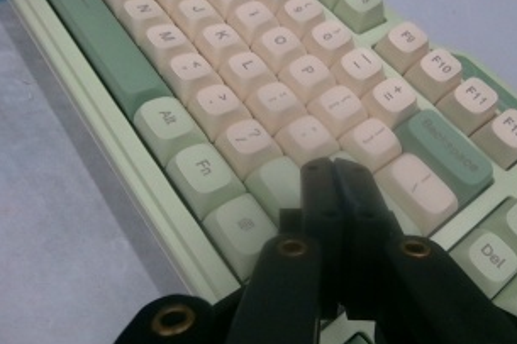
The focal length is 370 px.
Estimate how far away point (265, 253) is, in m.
0.071
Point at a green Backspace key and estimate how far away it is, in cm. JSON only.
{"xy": [444, 149], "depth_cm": 13.1}
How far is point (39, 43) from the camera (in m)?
0.149
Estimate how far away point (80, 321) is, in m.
0.114
